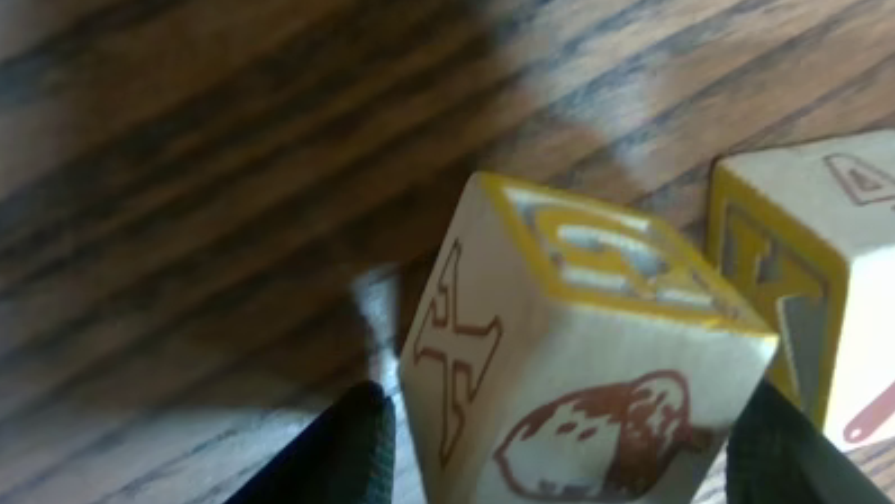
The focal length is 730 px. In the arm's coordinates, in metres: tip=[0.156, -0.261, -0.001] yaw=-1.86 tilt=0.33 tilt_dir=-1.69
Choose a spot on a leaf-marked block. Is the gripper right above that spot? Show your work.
Leaf-marked block: pixel (585, 356)
Going straight down, the gripper lands at: (544, 422)
Gap right in the picture: about -0.002 m
Gap up in the picture: about 0.023 m
Picture right, in the arm's axes = (cos(yaw), sin(yaw)) = (cos(-1.86), sin(-1.86)) = (-0.285, -0.958)
Picture up, in the arm's axes = (-sin(yaw), cos(yaw)) = (0.958, -0.285)
Move = gap right * picture right + gap up * picture up = -0.002 * (-0.285, -0.958) + 0.023 * (0.958, -0.285) = (0.023, -0.005) m
New position = tip + move = (0.156, -0.261) + (0.023, -0.005) = (0.179, -0.266) m
Length of the move = sqrt(0.023^2 + (-0.005)^2) = 0.024 m
Lined up (within 0.02 m)? 0.024 >= 0.02, so no
